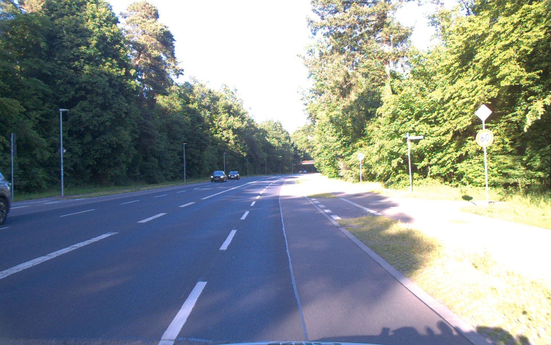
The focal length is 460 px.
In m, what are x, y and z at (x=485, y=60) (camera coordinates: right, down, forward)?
(10.82, -5.46, 24.35)

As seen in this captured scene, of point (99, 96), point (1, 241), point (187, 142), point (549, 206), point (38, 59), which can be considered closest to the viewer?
point (1, 241)

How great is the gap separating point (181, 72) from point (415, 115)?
4908 centimetres

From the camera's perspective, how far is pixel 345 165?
56141mm

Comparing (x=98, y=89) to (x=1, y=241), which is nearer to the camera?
(x=1, y=241)

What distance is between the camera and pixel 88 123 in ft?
119

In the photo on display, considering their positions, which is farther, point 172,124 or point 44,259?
point 172,124

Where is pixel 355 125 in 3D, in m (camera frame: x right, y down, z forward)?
(8.41, -4.72, 51.56)

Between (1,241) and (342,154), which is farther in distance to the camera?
(342,154)

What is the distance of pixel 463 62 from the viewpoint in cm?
2639

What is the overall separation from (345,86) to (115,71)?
769 inches

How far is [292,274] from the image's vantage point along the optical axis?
6.90 meters

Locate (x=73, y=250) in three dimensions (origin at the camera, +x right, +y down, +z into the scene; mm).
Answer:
(-3958, 1463, 8854)

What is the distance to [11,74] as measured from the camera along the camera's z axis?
34081mm

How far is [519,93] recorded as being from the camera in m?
26.8

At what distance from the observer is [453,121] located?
84.3 ft

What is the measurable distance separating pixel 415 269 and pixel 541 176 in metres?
23.8

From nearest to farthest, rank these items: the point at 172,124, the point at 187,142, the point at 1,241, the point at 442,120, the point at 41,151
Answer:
the point at 1,241 < the point at 442,120 < the point at 41,151 < the point at 172,124 < the point at 187,142

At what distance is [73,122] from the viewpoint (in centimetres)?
3693

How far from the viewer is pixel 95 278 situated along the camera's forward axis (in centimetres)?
654

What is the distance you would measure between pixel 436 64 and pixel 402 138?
5229mm

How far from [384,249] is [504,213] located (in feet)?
25.8

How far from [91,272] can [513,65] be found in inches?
862
